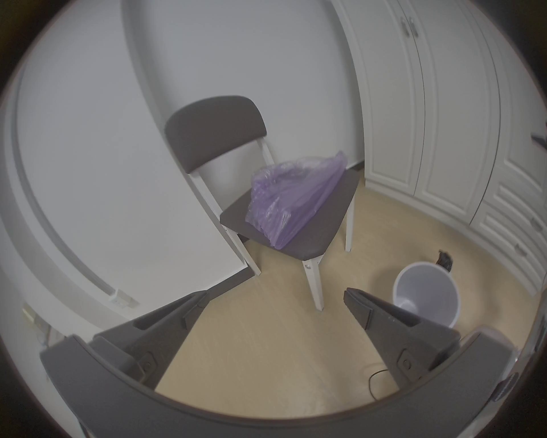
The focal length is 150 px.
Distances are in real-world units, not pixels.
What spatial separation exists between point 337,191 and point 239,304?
0.672 m

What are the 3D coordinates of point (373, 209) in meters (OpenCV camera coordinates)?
(0.662, -0.068, 0.869)

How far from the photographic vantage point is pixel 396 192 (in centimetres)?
83.3

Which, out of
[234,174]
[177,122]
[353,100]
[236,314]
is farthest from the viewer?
[353,100]

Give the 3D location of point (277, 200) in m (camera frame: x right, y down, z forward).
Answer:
(0.010, -0.041, 0.310)

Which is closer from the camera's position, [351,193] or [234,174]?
[351,193]

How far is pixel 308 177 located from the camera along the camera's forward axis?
1.296 ft

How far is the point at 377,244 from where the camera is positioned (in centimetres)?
68.0

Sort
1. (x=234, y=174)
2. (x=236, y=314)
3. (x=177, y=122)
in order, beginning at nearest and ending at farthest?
(x=177, y=122)
(x=236, y=314)
(x=234, y=174)

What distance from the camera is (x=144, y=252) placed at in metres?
0.461

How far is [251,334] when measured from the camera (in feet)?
1.777

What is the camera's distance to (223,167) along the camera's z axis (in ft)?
2.405

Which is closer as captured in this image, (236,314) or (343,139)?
(236,314)

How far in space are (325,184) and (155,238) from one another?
61.0 centimetres

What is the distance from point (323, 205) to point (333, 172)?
0.121m

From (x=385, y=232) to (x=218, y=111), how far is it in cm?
97.7

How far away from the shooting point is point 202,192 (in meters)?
0.469

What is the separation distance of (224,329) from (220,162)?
32.51 inches

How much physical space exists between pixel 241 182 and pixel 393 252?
899mm

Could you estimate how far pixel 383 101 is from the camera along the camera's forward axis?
56.4 cm

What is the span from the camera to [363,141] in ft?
3.715

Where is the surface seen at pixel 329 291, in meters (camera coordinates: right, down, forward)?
(0.250, 0.317, 0.596)
